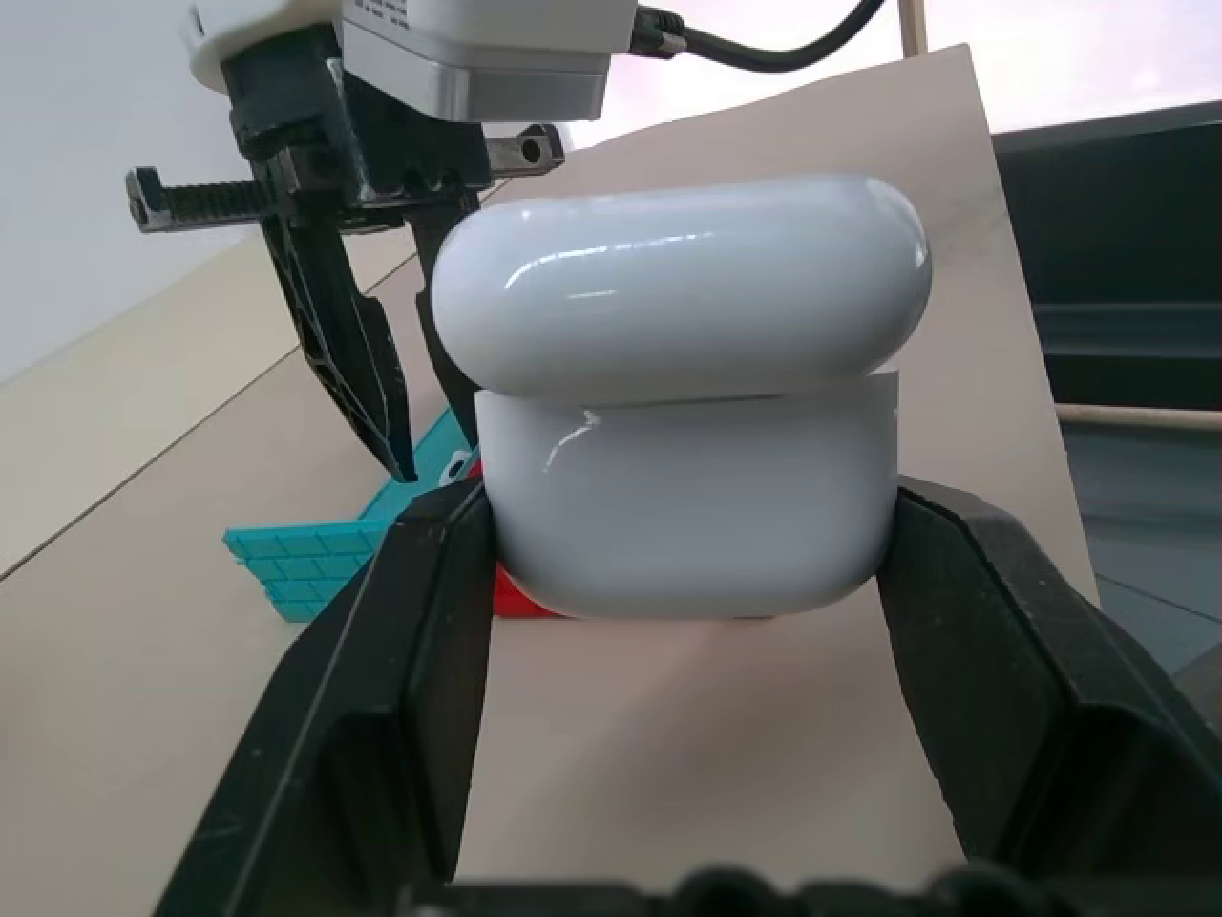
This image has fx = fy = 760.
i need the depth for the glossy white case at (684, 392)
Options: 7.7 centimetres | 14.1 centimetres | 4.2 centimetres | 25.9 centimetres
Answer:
7.7 centimetres
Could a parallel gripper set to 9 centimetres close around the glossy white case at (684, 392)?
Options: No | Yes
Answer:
Yes
